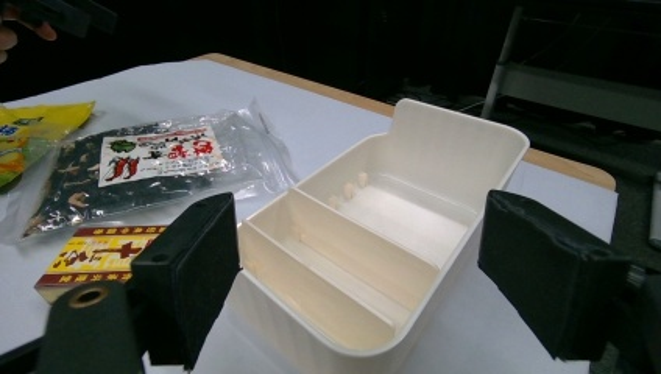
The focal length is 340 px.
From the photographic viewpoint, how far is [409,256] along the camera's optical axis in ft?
0.700

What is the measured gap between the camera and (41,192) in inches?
13.27

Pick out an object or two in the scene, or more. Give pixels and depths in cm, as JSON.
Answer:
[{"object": "compartmented cream tray", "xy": [390, 226], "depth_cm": 31.7}]

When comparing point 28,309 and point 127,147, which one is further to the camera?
point 127,147

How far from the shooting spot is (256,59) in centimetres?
166.0

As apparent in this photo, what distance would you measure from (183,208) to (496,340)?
0.296 metres

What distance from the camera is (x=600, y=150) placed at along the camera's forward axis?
65.75 inches

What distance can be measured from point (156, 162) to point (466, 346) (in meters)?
0.338

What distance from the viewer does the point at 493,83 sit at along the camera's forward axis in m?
1.573

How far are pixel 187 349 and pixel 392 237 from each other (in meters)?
0.254

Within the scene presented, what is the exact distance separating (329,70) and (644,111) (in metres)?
1.351

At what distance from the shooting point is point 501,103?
1.956 metres

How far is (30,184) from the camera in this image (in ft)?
1.165

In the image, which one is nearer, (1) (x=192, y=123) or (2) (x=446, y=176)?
(2) (x=446, y=176)

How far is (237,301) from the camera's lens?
8.39 inches

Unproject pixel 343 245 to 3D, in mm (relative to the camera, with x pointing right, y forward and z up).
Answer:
(10, 256, -44)

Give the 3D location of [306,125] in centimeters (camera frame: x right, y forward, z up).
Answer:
(-3.3, 47.5, 8.6)

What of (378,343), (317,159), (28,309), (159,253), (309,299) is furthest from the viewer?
(317,159)
